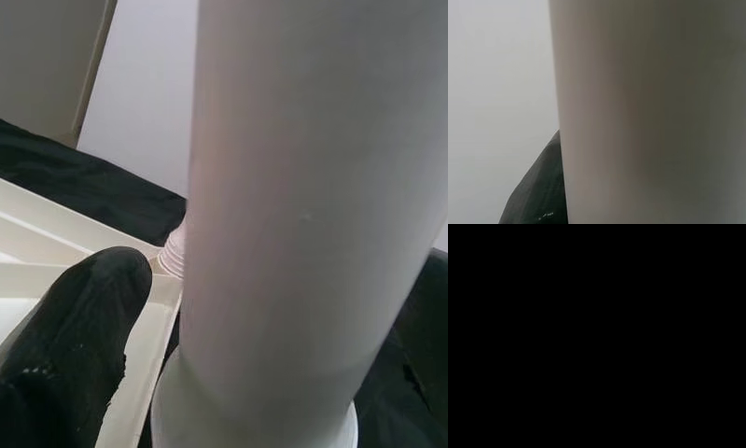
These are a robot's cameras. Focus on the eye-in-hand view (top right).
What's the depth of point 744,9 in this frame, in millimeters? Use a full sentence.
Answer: The distance between the lens and point 744,9 is 47 mm.
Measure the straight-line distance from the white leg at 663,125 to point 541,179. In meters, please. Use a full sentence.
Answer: From the white leg at 663,125 to point 541,179 it is 0.033 m.
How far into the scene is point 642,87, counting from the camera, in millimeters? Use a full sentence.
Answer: Point 642,87 sits 52 mm from the camera.
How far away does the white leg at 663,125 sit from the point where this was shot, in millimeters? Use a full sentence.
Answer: Looking through the camera, the white leg at 663,125 is about 54 mm away.
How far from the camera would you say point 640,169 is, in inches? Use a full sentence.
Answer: The camera sees point 640,169 at a depth of 2.3 in.
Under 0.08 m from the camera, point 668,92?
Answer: yes
